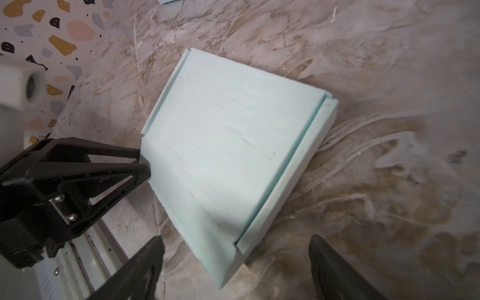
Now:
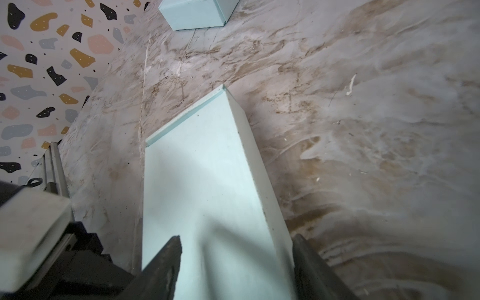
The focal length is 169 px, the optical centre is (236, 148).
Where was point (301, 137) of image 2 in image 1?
[297, 63]
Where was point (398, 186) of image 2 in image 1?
[376, 76]
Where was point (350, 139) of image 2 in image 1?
[337, 54]
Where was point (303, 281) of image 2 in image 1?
on the gripper
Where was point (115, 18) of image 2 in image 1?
[93, 2]
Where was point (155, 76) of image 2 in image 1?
[148, 49]
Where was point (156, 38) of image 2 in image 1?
[142, 15]
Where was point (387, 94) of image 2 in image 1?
[363, 14]
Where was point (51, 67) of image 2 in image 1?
[30, 56]
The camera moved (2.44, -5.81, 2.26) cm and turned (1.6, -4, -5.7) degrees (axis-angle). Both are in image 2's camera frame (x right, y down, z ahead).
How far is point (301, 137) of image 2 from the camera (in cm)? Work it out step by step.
Same point in image 1: (297, 63)
Lens distortion: small, but non-square pixels can throw off triangulation
Estimated depth ≈ 14.0 cm
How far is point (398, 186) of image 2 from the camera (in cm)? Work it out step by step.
Same point in image 1: (376, 76)
Lens distortion: small
With the camera's turn undone = (376, 76) rotated by (-1.6, 4, 5.7) degrees = (402, 93)
Parallax in y = 93 − 186 = -93 px
Pixels from centre = 93 − 148 = -55 px
Depth = (focal length × move down − pixels from centre × move ahead) / parallax = (169 × (-5.81) − (-55) × 2.26) / (-93) = (-981.89 − (-124.3)) / (-93) = -857.59 / (-93) = 9.2 cm
